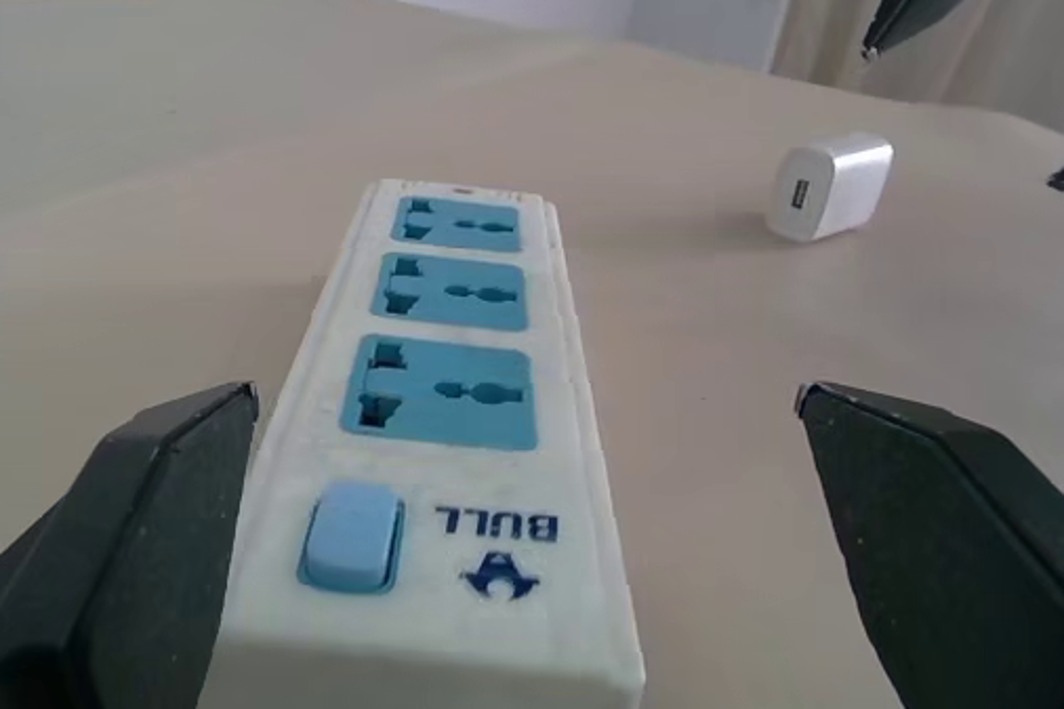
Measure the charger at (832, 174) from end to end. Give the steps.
Physical span ~ 3.8 cm
Edges: (816, 240), (841, 138)
Span in the image = sqrt((841 - 816)**2 + (240 - 138)**2) = 105 px
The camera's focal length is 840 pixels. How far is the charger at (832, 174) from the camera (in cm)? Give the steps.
Distance = focal length * physical span / span in the image = 840 * 3.8 / 105 = 30.4 cm
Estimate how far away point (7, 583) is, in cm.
6.1
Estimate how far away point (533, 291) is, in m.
0.179
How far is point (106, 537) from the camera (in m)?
0.064
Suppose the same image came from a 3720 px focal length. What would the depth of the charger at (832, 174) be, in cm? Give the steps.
Distance = focal length * physical span / span in the image = 3720 * 3.8 / 105 = 134.6 cm
